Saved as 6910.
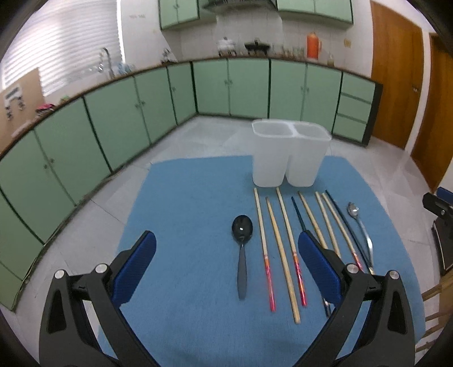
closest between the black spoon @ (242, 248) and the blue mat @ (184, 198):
The black spoon.
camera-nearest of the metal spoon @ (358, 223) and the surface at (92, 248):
The metal spoon @ (358, 223).
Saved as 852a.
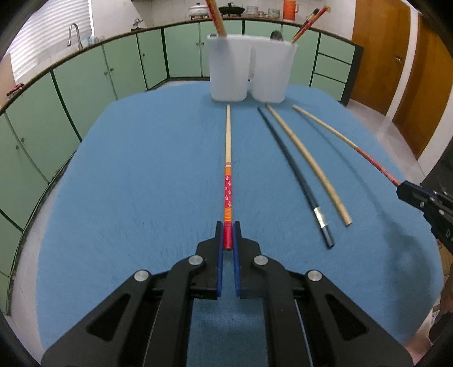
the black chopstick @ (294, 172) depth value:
18.1 cm.
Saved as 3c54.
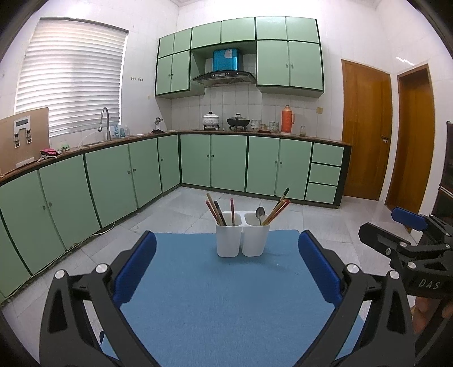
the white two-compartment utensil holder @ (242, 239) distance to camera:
47.7 cm.
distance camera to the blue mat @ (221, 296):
35.2 cm.
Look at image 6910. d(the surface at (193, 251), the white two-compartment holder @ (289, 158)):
23.0 cm.
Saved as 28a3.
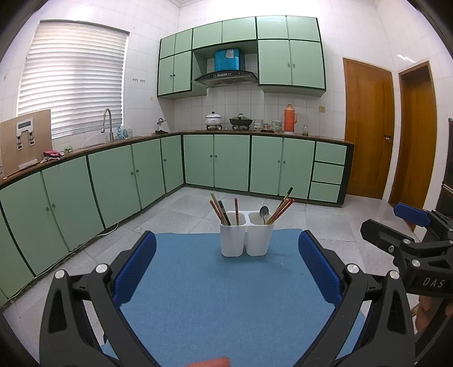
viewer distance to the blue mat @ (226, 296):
35.2 cm.
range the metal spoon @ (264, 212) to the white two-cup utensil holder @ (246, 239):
9.2 cm.
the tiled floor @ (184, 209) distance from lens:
181.3 cm.
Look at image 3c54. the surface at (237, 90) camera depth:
226.3 cm.
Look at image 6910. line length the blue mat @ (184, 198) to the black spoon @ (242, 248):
16.4 cm.
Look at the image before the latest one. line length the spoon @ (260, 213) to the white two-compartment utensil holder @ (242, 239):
9.0 cm.
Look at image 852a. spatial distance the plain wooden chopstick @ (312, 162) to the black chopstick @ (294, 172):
3.0 cm.
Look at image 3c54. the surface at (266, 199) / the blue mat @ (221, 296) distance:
179.3 cm.
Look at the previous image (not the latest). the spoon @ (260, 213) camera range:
49.8 cm.
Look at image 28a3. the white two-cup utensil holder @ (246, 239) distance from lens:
47.6 cm.
